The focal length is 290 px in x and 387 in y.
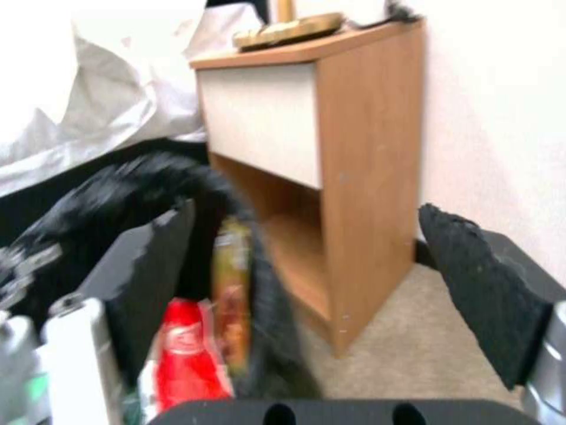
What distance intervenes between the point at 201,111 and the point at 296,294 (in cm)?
40.1

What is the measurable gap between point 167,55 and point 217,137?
19.7cm

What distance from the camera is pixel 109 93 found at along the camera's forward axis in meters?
0.58

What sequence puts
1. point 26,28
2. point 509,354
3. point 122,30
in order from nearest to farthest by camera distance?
point 509,354 < point 26,28 < point 122,30

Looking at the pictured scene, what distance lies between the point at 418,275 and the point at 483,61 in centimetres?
37.7

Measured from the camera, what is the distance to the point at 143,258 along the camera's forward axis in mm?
88

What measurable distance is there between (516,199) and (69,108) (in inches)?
34.27

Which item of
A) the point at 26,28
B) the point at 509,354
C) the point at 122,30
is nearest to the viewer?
the point at 509,354

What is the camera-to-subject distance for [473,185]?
593 millimetres

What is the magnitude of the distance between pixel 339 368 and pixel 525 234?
1.343 feet

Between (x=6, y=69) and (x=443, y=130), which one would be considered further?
(x=443, y=130)

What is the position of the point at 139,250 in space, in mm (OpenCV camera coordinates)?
(-45, 9, 89)

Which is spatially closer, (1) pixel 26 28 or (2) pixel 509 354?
(2) pixel 509 354

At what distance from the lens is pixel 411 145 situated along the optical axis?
61.6 centimetres

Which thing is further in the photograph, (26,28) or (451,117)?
(451,117)

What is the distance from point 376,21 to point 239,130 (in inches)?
13.52

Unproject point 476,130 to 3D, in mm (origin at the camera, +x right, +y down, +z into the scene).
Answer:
(376, -121, 557)

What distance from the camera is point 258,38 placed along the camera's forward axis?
1.691ft

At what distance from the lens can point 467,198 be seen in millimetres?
611

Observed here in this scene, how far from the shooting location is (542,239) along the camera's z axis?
21.02 inches

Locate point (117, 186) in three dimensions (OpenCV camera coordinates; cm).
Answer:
(-19.3, -2.2, 33.1)

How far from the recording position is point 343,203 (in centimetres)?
49.3

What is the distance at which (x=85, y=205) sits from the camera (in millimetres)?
319
